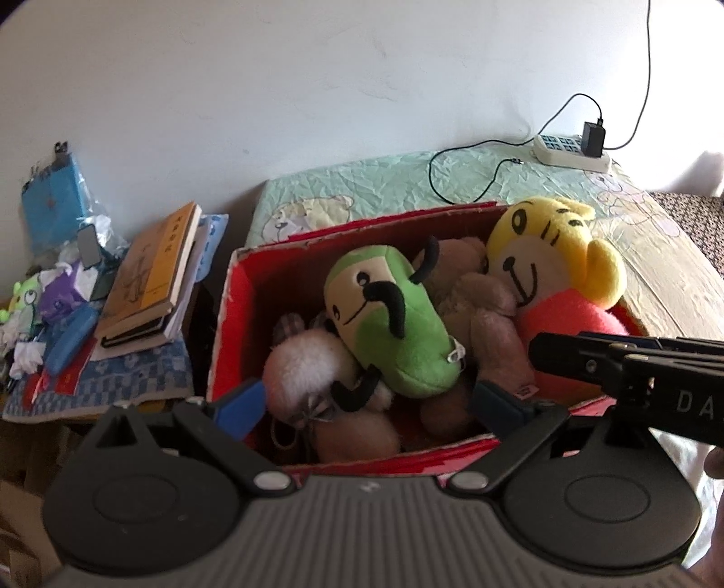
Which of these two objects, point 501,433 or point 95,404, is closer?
point 501,433

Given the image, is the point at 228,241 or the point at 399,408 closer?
the point at 399,408

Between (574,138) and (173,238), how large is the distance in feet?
2.699

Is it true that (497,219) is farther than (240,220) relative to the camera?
No

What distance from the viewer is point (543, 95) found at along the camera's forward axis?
0.564 m

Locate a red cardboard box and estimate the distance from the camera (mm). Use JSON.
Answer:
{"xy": [235, 326], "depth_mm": 247}

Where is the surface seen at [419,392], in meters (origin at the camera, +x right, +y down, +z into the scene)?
(0.029, 0.059, 0.208)

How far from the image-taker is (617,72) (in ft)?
1.637

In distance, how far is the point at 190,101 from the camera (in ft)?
1.615

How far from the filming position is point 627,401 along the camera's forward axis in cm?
7.5

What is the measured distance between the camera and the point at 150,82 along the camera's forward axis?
17.20 inches

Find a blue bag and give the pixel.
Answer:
(52,199)

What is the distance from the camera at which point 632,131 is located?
61.8 cm

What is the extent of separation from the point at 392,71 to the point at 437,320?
1.748 feet

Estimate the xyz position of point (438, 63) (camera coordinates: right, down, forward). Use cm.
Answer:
(12.2, -45.0, 51.4)

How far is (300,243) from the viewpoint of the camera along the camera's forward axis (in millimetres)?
277

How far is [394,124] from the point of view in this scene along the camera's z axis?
23.81 inches

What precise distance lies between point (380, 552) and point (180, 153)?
74.4cm

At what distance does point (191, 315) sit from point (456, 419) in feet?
1.345
